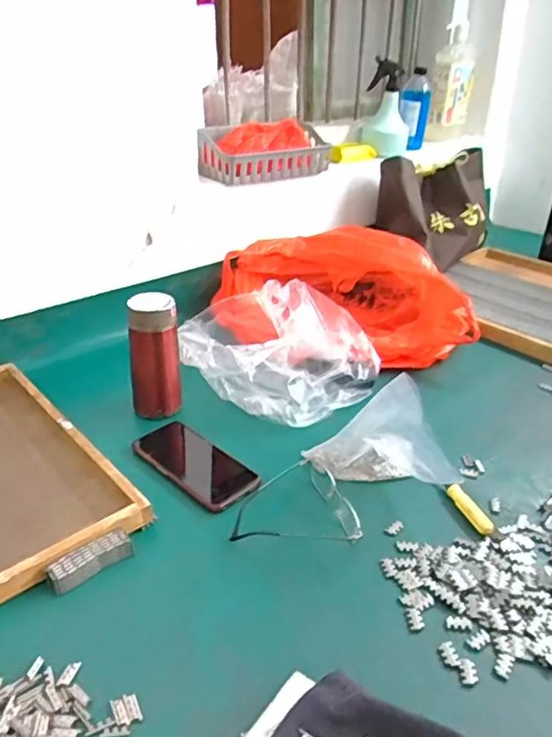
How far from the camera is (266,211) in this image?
1.07 meters

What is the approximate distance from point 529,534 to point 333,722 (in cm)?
30.1

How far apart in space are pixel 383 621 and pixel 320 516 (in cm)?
13.8

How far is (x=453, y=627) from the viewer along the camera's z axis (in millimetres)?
511

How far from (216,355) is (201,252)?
303mm

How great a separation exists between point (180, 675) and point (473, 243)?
1025 mm

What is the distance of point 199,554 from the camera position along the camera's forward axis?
574mm

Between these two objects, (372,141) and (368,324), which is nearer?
(368,324)

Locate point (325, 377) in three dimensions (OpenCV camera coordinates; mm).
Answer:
(69, 13, 810)

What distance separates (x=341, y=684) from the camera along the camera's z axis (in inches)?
17.48

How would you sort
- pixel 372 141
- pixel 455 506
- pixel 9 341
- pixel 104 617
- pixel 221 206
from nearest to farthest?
pixel 104 617
pixel 455 506
pixel 9 341
pixel 221 206
pixel 372 141

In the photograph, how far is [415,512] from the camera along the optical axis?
2.090 ft

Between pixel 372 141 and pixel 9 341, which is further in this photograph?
pixel 372 141

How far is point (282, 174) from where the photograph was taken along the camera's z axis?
3.471 ft

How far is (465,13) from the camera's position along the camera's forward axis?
1336mm

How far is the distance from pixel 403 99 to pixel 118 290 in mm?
796

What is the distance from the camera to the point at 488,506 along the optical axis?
64.9 cm

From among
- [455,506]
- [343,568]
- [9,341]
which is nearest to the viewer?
[343,568]

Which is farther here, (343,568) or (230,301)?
(230,301)

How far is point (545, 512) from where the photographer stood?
0.64m

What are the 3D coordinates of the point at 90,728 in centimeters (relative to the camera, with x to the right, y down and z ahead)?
(-13.8, 26.7, 42.9)

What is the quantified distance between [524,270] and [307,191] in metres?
0.51

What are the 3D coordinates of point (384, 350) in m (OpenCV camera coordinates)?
(0.172, -0.028, 0.916)
